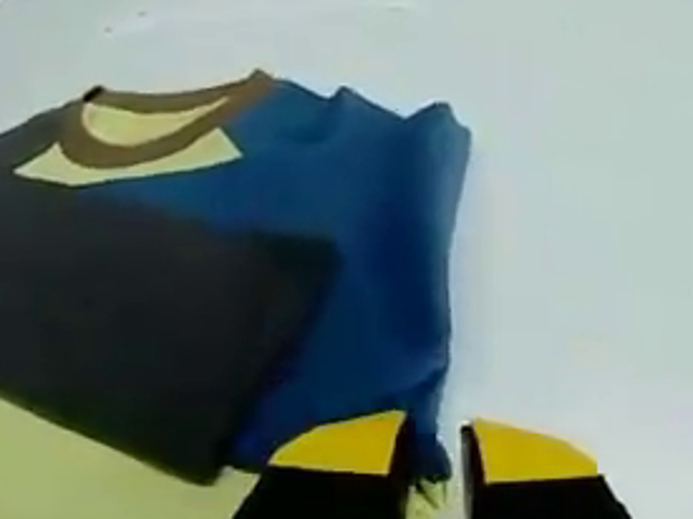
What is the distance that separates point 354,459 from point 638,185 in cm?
15.5

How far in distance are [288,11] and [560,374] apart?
0.315m

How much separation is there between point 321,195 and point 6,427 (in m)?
0.152

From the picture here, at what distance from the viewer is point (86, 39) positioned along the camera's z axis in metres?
0.406

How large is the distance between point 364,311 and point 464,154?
0.078m

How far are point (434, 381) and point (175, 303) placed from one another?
0.306 ft

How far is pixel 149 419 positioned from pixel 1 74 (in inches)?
16.81

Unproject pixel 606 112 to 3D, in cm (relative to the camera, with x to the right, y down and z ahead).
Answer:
(11.8, -6.5, 21.5)

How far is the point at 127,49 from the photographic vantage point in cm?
36.2

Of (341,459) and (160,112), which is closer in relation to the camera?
(341,459)

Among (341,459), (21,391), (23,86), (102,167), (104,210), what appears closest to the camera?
(341,459)

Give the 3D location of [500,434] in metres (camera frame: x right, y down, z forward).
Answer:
(0.030, 0.036, 0.100)

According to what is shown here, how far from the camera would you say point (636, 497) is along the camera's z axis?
0.113 m

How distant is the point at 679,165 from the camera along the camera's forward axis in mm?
185

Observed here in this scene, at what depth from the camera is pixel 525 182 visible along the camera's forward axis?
0.642 feet

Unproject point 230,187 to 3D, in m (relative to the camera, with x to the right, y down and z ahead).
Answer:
(-0.048, -0.029, 0.217)

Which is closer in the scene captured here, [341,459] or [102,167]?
[341,459]

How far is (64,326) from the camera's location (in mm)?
183

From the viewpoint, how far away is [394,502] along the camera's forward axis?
8.5 centimetres

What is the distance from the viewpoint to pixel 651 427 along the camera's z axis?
0.407ft

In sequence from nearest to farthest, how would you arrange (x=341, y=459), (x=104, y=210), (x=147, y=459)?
1. (x=341, y=459)
2. (x=147, y=459)
3. (x=104, y=210)

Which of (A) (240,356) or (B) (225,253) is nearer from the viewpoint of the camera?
(A) (240,356)

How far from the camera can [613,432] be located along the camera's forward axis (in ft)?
0.415
